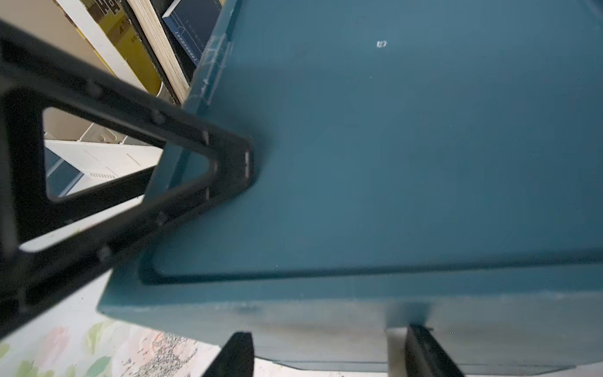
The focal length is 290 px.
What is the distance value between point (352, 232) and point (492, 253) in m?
0.039

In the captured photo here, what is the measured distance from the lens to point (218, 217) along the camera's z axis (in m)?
0.101

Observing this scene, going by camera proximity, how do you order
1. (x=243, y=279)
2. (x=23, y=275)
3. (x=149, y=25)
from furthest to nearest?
(x=149, y=25) > (x=243, y=279) > (x=23, y=275)

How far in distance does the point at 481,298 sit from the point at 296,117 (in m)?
0.086

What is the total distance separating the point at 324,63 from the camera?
137mm

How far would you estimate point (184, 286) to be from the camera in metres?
0.088

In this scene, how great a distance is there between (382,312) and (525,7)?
5.47 inches

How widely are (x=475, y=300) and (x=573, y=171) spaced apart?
0.051m

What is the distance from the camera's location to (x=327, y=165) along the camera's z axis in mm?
105

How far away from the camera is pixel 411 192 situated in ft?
0.307

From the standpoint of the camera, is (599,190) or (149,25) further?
(149,25)

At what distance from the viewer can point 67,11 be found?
0.322 metres

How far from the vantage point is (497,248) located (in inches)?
3.13

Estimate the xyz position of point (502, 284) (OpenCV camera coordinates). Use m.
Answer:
(0.049, 0.022, 0.070)

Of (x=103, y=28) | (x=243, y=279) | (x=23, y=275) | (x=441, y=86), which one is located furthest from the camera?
(x=103, y=28)

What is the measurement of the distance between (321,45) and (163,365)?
327mm

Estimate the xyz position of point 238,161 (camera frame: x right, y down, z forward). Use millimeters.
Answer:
(-20, -9, 97)

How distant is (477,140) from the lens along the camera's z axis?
97mm

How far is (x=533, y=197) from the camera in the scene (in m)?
0.083

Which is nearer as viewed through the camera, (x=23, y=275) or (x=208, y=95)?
(x=23, y=275)

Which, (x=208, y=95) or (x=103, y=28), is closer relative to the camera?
(x=208, y=95)

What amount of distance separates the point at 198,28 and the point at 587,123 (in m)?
0.341

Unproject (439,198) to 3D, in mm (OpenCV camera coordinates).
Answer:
(44, 3, 91)
